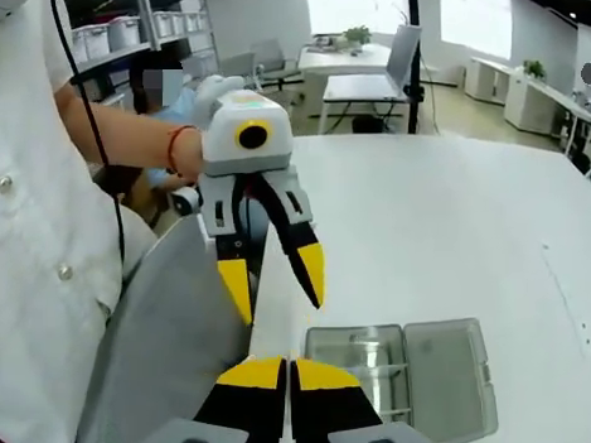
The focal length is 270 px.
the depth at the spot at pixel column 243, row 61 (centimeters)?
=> I'd say 239.3 cm.
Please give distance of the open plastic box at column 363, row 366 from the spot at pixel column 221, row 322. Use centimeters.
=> Somewhere around 19.8 cm.
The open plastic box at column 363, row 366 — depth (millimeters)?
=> Roughly 285 mm.
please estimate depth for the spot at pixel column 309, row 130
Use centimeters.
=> 275.3 cm or so.
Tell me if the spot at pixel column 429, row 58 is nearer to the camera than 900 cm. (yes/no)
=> Yes
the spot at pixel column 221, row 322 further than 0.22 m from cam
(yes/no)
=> Yes
